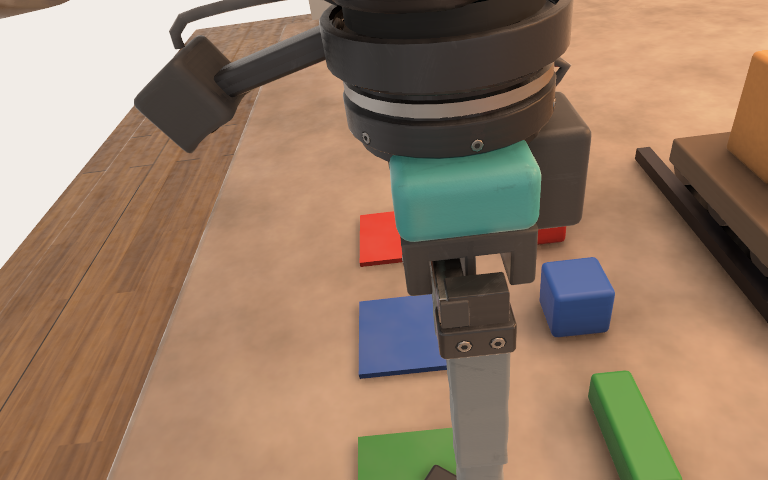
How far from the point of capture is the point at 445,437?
0.41 metres

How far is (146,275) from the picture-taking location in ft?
7.19

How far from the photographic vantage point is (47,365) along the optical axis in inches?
73.15

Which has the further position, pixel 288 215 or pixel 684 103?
pixel 684 103

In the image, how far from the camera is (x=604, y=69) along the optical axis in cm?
92.8

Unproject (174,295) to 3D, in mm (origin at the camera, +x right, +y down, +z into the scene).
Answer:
(-789, 209, 2069)

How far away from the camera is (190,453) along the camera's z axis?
0.43m

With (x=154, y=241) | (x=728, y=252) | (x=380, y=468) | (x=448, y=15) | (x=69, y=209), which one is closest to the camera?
(x=448, y=15)

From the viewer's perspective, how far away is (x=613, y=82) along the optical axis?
2.896 ft

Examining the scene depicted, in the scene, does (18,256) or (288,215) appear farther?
(18,256)

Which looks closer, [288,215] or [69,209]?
[288,215]

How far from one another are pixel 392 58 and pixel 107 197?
2959 millimetres

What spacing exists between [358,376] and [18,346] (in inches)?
77.47

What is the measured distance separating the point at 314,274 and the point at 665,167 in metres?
0.42

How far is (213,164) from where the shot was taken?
2.89m

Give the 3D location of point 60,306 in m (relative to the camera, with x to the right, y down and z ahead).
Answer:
(-1.237, 0.254, 2.102)

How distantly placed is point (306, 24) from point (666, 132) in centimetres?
94.0

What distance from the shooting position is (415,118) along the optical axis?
145 millimetres

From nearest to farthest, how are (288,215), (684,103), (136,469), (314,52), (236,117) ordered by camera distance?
(314,52) → (136,469) → (288,215) → (684,103) → (236,117)

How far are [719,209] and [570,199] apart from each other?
42.0 cm

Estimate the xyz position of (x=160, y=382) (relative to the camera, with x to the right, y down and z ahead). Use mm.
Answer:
(-202, 129, 498)

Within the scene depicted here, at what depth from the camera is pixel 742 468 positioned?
1.223 feet

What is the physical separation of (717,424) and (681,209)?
10.24 inches
